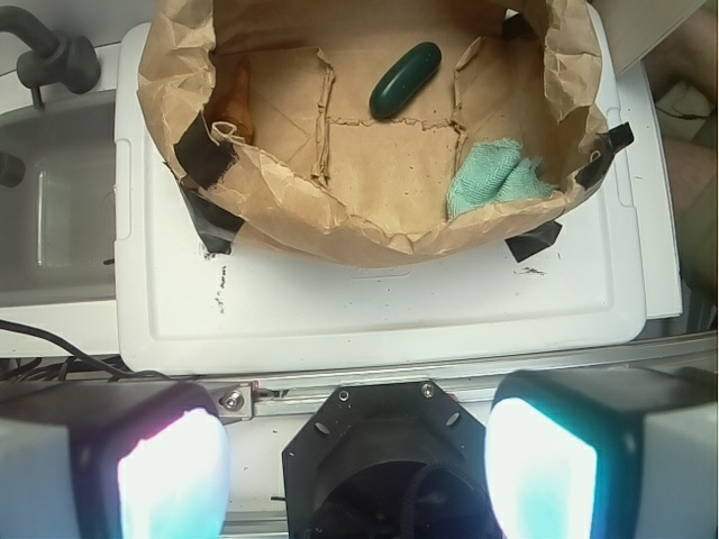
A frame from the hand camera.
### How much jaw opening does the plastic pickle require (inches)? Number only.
1

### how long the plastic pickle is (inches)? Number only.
3

